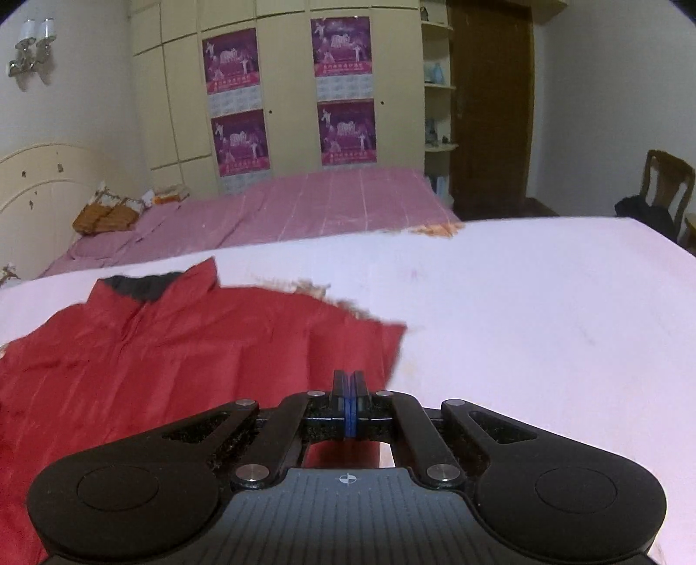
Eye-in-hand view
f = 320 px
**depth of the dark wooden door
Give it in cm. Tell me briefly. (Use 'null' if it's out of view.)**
Roughly 215 centimetres.

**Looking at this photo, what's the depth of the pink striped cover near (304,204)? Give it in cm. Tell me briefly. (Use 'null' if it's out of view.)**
It's roughly 134 centimetres from the lens.

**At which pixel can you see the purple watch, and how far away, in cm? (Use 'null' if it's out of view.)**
null

